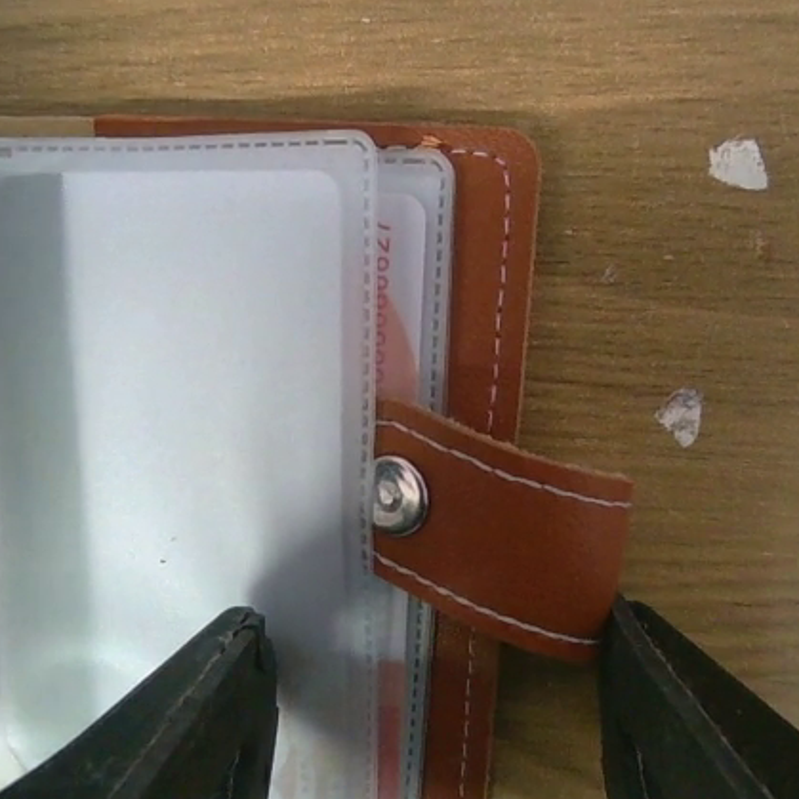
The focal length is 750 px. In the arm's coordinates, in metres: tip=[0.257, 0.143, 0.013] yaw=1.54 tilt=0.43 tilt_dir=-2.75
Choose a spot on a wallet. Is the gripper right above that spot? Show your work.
Wallet: pixel (136, 349)
Spot straight below the gripper: (437, 648)
Gap right in the image ≈ -0.037 m
Gap up in the image ≈ 0.039 m
Image right, in the arm's axes = (cos(yaw), sin(yaw)) = (cos(1.54), sin(1.54)) = (0.031, 1.000)
Image up, in the arm's axes = (-sin(yaw), cos(yaw)) = (-1.000, 0.031)
Move = gap right * image right + gap up * image up = -0.037 * (0.031, 1.000) + 0.039 * (-1.000, 0.031) = (-0.040, -0.036) m
New position = tip + move = (0.257, 0.143) + (-0.040, -0.036) = (0.217, 0.107) m
Length of the move = sqrt((-0.040)^2 + (-0.036)^2) = 0.054 m
Lined up (within 0.02 m)? 0.054 >= 0.02, so no
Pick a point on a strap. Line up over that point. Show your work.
Strap: pixel (517, 546)
Spot straight below the gripper: (437, 648)
Gap right in the image ≈ 0.010 m
Gap up in the image ≈ 0.017 m
Image right, in the arm's axes = (cos(yaw), sin(yaw)) = (cos(1.54), sin(1.54)) = (0.031, 1.000)
Image up, in the arm's axes = (-sin(yaw), cos(yaw)) = (-1.000, 0.031)
Move = gap right * image right + gap up * image up = 0.010 * (0.031, 1.000) + 0.017 * (-1.000, 0.031) = (-0.017, 0.011) m
New position = tip + move = (0.257, 0.143) + (-0.017, 0.011) = (0.240, 0.154) m
Length of the move = sqrt((-0.017)^2 + 0.011^2) = 0.02025 m
Already lined up (within 0.02 m)? 0.02025 >= 0.02, so no
